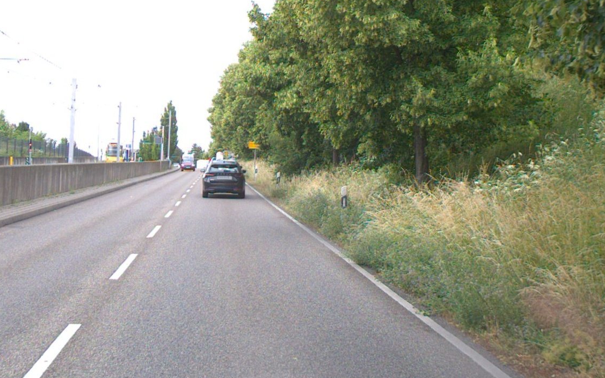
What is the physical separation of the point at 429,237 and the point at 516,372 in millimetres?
5335

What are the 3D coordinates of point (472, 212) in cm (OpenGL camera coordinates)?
(200, -27, -1046)

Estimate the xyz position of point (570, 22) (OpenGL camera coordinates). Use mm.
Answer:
(1766, 1050, -5845)

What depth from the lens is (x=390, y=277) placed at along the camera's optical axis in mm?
11339

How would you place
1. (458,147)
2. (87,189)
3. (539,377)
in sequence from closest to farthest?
(539,377), (458,147), (87,189)

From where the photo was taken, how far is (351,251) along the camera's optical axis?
13.6 m

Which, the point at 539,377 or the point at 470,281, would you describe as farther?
the point at 470,281

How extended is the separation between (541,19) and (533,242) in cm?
316

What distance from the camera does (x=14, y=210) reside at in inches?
864

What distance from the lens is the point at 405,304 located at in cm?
957

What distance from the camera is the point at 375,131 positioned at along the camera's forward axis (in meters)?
19.5

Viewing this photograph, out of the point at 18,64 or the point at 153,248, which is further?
the point at 18,64

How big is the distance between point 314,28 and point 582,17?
12.1 meters

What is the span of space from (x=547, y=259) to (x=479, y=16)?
1140 centimetres

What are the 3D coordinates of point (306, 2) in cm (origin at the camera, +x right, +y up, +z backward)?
(9, 379, -1845)

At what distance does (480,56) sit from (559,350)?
10.4 metres

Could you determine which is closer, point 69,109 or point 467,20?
point 467,20

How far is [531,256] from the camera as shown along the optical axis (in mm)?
9056

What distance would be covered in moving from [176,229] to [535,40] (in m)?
13.9

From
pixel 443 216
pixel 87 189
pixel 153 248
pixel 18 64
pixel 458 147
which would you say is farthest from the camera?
pixel 87 189

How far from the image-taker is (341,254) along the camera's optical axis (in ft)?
47.1

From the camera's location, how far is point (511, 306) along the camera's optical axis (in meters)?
7.96

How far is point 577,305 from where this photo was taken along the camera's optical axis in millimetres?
7583
